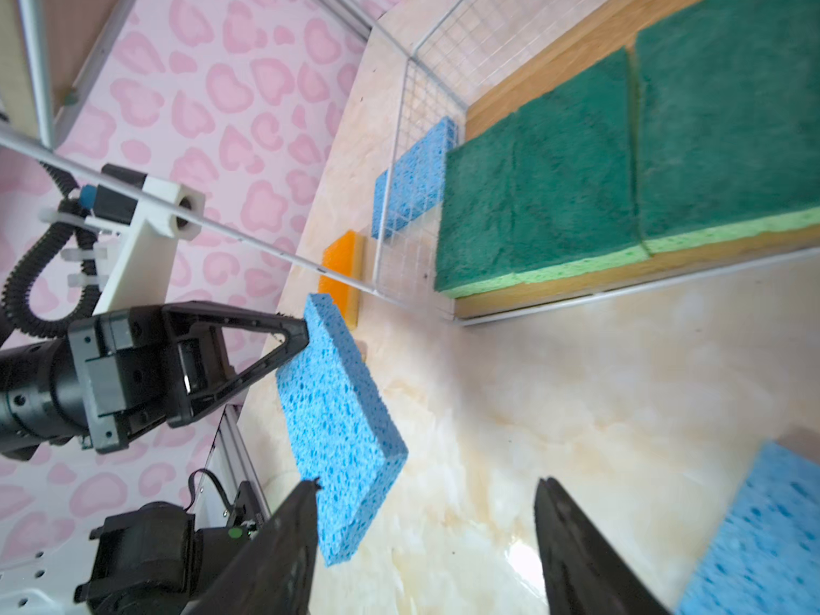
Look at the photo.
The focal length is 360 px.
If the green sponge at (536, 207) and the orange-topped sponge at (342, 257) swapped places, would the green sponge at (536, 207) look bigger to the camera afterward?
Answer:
no
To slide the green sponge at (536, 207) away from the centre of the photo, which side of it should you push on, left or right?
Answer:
left
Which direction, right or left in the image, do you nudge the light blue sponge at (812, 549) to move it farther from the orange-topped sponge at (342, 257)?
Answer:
right
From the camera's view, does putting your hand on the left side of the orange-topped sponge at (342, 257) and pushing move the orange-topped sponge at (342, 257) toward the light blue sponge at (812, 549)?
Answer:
yes
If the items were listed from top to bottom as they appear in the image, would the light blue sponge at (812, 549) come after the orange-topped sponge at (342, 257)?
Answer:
yes
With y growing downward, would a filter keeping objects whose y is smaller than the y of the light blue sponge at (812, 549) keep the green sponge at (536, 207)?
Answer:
yes
